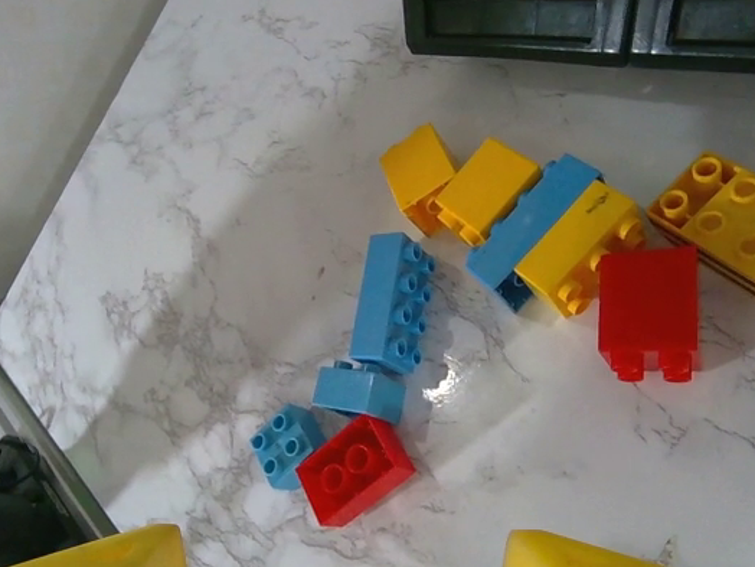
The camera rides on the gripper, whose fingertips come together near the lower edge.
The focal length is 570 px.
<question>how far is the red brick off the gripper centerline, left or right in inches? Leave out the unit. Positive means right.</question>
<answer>0.2</answer>
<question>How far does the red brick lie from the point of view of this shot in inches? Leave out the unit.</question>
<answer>10.3</answer>
